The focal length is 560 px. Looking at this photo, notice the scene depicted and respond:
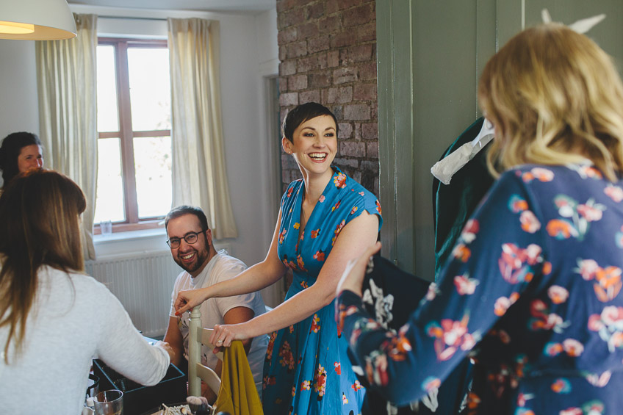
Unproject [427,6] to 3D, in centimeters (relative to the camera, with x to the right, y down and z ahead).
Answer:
(36, -63, 174)

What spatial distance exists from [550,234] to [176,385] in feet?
4.23

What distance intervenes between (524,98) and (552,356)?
1.23 feet

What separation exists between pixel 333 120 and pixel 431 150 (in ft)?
1.33

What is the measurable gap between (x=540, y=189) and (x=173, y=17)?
4584 millimetres

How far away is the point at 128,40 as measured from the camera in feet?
15.9

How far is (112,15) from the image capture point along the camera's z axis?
4.63 m

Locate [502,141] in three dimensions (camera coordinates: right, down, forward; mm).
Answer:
(290, -100, 843)

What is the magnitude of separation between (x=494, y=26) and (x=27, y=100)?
3981 millimetres

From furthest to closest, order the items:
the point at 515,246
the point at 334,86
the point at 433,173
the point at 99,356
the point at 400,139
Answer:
the point at 334,86
the point at 400,139
the point at 433,173
the point at 99,356
the point at 515,246

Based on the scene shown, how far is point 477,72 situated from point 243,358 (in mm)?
1032

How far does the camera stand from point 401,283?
45.1 inches

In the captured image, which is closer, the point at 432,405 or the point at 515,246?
the point at 515,246

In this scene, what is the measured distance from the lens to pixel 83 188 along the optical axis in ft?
14.8

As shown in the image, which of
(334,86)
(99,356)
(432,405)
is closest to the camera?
(432,405)

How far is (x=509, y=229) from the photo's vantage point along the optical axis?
0.76m

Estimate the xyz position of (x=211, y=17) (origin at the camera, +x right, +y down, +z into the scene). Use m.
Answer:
(-0.90, -1.70, 4.99)

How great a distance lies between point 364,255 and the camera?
1.02m

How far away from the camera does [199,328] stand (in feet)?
5.74

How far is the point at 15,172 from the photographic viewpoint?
337 cm

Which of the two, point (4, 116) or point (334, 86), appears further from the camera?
point (4, 116)

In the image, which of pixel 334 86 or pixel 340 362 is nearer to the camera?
pixel 340 362

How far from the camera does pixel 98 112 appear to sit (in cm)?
486
